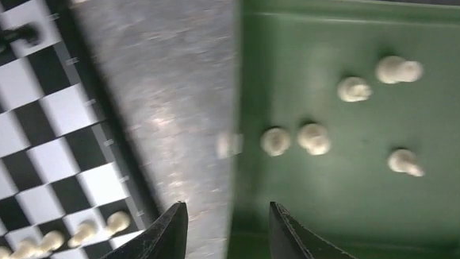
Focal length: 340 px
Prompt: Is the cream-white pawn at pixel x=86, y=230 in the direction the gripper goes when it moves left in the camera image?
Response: yes

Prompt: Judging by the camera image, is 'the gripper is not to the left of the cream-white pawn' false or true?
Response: true

